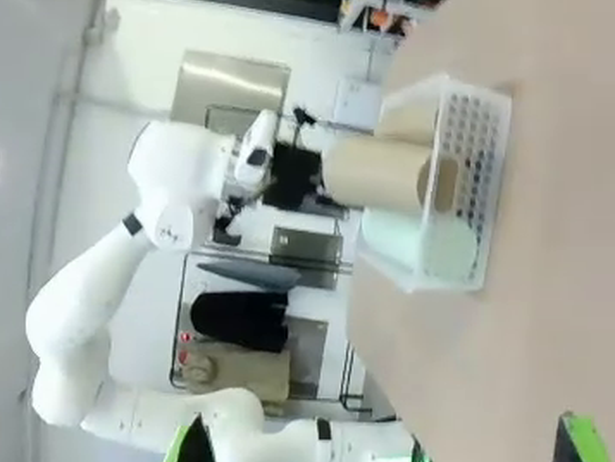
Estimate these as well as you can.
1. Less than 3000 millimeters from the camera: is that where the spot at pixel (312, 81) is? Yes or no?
No.
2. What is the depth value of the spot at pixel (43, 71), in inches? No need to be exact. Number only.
138
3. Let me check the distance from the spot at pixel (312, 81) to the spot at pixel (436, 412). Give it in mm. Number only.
3856
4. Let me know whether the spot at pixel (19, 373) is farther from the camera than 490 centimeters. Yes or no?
No.
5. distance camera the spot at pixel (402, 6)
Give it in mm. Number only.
3046
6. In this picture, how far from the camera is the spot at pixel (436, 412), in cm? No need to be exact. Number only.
66
